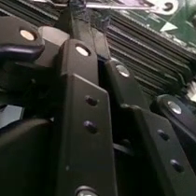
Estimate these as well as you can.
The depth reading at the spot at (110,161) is 7.8 cm.
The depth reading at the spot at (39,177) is 7.4 cm.
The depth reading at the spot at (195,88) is 20.7 cm.
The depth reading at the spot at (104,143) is 8.2 cm.
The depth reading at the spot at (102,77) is 12.1 cm.
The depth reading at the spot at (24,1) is 18.0 cm.
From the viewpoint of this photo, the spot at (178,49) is 20.6 cm away.
